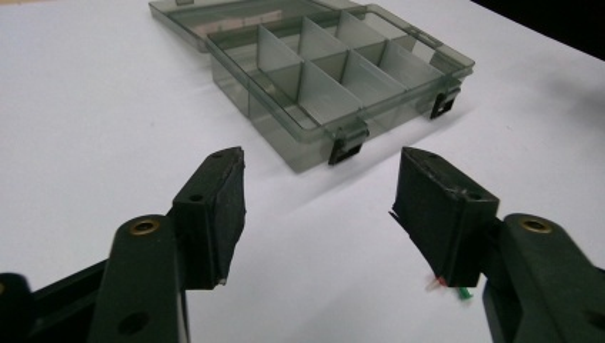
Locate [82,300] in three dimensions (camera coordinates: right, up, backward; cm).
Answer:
(-4.7, -2.7, -6.5)

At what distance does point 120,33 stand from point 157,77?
0.09m

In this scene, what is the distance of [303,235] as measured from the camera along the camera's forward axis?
0.603 feet

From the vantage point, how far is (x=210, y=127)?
9.13 inches

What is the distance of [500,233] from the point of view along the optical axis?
0.240 feet

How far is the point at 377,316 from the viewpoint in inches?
6.30

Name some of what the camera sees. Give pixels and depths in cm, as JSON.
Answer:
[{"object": "box", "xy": [336, 86], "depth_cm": 21.6}]

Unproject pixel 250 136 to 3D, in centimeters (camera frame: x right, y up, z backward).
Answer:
(-3.9, 2.6, -23.2)

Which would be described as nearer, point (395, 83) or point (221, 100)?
point (395, 83)

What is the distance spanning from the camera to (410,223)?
3.91 inches

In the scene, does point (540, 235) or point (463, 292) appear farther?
point (463, 292)

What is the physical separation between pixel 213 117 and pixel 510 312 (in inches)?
8.64

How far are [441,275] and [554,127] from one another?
0.31m

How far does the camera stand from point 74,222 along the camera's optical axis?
16.7 centimetres

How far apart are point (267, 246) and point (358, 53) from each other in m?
0.18

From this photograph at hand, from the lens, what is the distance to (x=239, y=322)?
0.486 feet

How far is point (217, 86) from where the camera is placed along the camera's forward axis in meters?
0.27

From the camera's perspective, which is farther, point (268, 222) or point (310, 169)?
point (310, 169)
